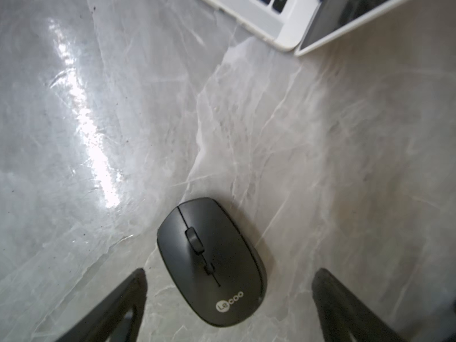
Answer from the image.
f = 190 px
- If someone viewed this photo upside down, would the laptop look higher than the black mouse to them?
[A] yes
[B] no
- B
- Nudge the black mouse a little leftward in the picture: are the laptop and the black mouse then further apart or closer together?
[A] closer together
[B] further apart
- B
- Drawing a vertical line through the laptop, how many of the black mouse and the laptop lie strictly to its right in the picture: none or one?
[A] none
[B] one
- A
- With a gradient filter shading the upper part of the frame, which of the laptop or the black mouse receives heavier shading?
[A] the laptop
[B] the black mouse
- A
